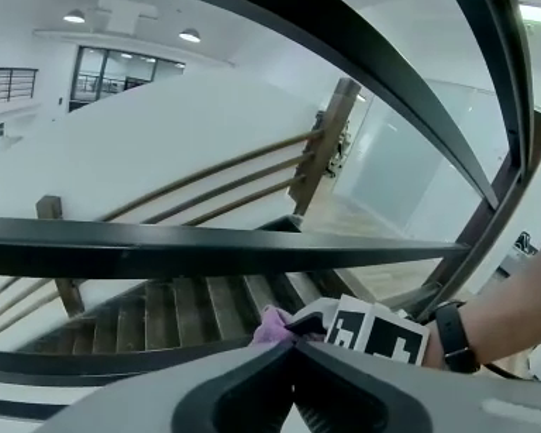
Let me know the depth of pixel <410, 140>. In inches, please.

109.8

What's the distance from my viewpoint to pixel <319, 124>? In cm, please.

173.8

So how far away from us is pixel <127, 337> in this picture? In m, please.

1.293

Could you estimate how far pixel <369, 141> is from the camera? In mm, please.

3308

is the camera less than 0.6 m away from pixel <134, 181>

No

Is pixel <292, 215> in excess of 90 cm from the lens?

Yes

